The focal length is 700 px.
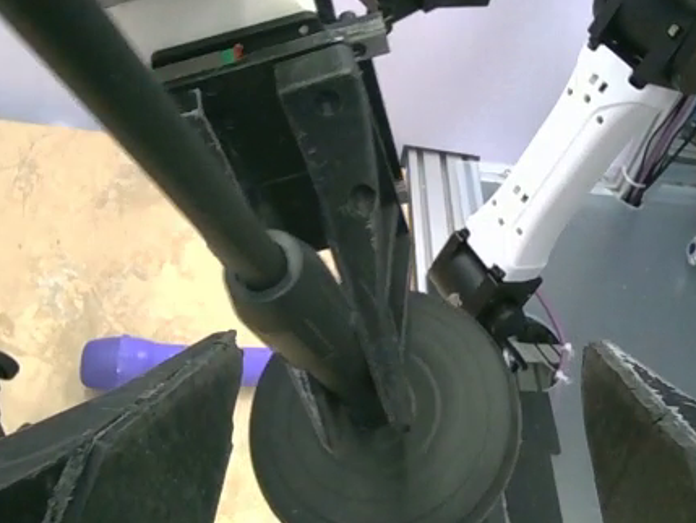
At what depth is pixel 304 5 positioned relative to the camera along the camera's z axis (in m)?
0.202

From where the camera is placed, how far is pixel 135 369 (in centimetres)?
60.1

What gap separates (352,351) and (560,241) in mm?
654

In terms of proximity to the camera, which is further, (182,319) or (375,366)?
(182,319)

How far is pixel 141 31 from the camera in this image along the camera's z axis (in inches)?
7.82

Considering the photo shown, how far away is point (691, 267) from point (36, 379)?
0.709 metres

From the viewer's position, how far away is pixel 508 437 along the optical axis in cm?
26.1

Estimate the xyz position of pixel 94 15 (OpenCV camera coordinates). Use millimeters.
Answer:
(-33, -33, 97)

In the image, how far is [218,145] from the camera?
0.721 feet

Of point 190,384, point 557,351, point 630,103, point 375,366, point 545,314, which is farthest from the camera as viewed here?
point 545,314

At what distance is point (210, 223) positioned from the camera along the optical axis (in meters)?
0.137

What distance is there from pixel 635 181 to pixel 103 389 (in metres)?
0.653

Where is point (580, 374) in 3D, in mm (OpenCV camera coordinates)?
(237, 115, 689)

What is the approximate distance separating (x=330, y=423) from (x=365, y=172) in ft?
0.294

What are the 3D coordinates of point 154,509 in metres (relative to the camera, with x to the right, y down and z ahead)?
(-0.028, 0.036, 0.108)

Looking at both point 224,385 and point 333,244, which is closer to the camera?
point 224,385

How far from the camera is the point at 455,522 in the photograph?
0.826ft

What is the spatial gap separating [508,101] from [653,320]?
313 millimetres

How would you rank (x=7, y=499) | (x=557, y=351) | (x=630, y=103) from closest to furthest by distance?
(x=7, y=499), (x=630, y=103), (x=557, y=351)

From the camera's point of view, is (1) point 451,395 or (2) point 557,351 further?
(2) point 557,351

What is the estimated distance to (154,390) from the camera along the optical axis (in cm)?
11.2

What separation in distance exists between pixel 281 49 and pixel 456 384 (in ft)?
0.468

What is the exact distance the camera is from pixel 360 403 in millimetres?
239
